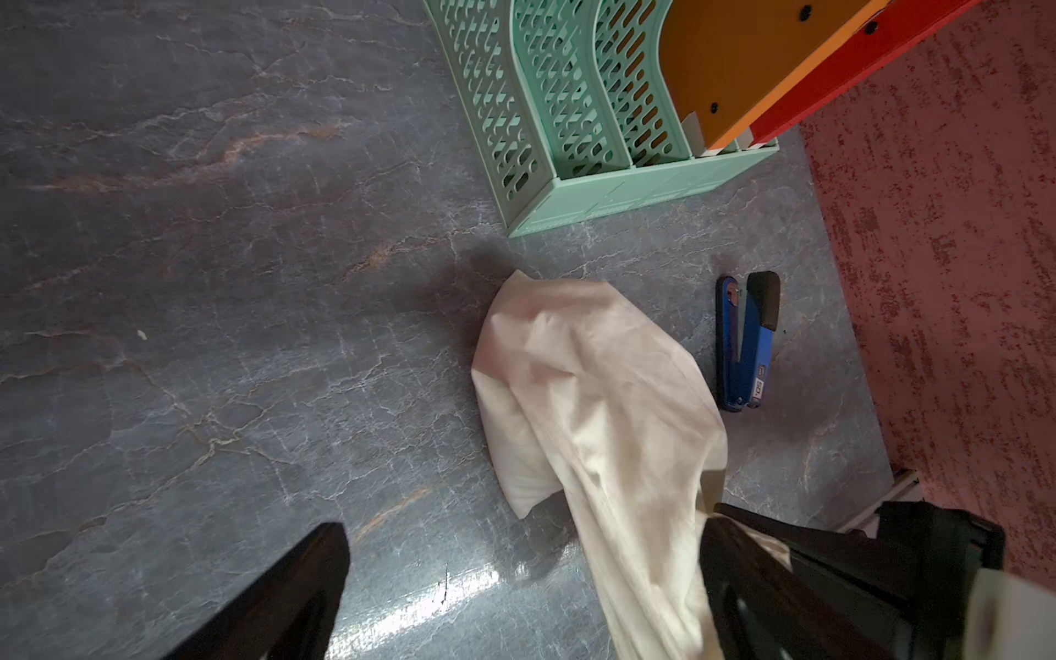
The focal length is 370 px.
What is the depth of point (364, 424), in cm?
26.4
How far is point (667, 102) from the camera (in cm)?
34.8
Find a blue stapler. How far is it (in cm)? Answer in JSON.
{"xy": [742, 353], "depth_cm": 42.1}
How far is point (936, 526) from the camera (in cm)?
17.4
